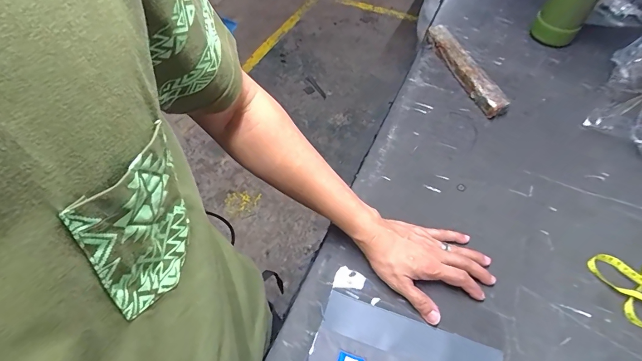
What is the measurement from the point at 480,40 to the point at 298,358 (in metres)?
0.734

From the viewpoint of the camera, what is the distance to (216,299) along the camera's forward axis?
0.939ft

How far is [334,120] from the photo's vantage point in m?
1.872

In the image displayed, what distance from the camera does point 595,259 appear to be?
1.631 ft

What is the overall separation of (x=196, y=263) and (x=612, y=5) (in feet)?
3.816

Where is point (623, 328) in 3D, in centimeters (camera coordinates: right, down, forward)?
(39.3, 19.2, 44.9)

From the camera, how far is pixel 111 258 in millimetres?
181

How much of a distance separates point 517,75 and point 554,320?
0.487m

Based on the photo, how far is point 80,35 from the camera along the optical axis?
157 millimetres

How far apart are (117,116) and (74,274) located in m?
0.079

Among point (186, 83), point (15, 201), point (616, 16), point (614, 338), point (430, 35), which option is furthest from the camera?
point (616, 16)

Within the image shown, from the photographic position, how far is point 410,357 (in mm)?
411

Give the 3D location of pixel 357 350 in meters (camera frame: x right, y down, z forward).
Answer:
(0.044, 0.204, 0.414)

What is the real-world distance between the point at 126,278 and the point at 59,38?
0.127 meters

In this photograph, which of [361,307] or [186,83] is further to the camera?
[361,307]

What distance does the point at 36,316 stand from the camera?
0.157 meters

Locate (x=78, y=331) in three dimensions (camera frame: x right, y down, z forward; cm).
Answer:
(-11.9, 7.4, 17.0)

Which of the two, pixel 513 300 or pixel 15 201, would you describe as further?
pixel 513 300

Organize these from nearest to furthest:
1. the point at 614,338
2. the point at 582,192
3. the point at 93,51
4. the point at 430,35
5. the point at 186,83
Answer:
1. the point at 93,51
2. the point at 186,83
3. the point at 614,338
4. the point at 582,192
5. the point at 430,35

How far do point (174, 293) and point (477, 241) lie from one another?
0.422 m

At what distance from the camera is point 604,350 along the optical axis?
0.433m

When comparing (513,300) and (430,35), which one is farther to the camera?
(430,35)

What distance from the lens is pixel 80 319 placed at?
170 mm
